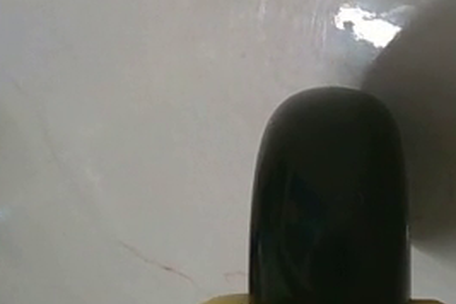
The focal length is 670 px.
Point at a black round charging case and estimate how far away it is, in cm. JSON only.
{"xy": [330, 251], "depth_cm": 7.8}
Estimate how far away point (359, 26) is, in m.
0.11
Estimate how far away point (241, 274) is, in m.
0.17
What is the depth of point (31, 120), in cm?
22.1
